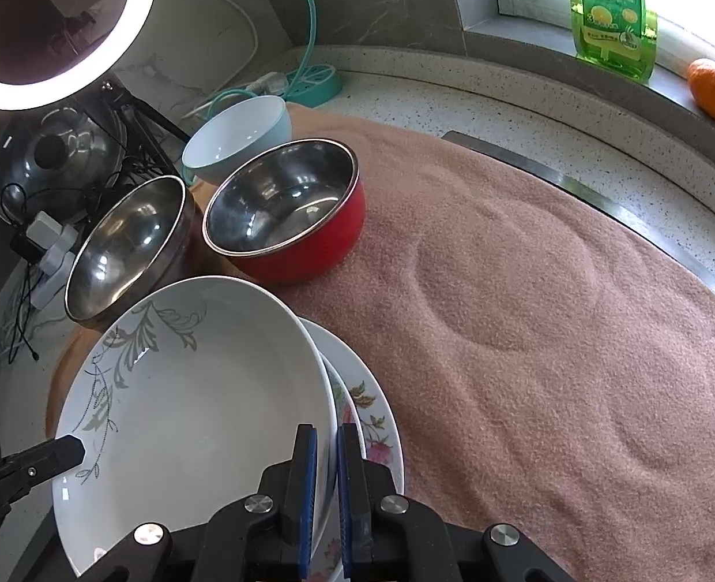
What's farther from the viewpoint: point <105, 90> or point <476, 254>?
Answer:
Point <105, 90>.
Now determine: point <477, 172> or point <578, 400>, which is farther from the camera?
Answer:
Point <477, 172>.
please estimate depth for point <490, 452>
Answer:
6.1 inches.
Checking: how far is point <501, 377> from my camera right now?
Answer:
6.8 inches.
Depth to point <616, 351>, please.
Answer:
6.4 inches.
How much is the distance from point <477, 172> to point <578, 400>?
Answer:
7.2 inches.
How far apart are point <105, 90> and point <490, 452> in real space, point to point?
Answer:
21.1 inches.
